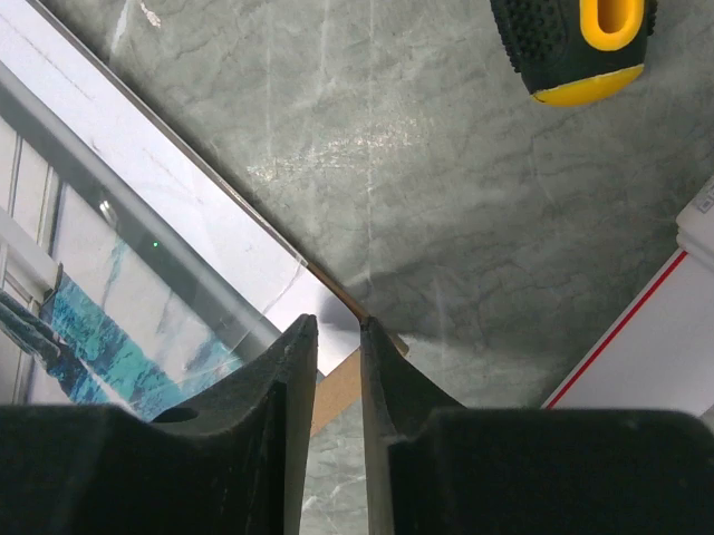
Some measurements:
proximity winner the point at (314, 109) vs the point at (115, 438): The point at (115, 438)
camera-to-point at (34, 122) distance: 17.4 centimeters
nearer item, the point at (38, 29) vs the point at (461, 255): The point at (461, 255)
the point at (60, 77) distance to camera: 16.2 centimeters
